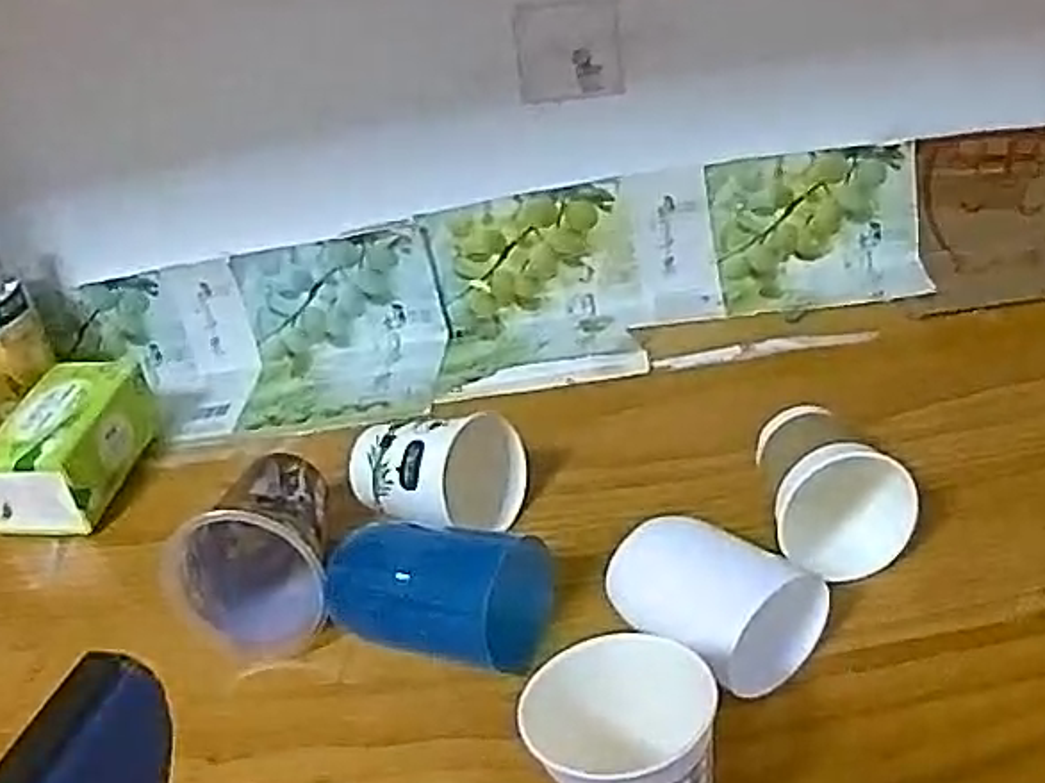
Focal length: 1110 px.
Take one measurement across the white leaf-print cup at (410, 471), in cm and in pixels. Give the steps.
Physical span: about 10.4 cm
Edges: (345, 471), (526, 471)
Apparent span = 526 - 345 = 181 px
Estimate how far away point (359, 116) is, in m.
0.749
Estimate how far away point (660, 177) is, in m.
0.778
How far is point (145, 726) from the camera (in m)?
0.098
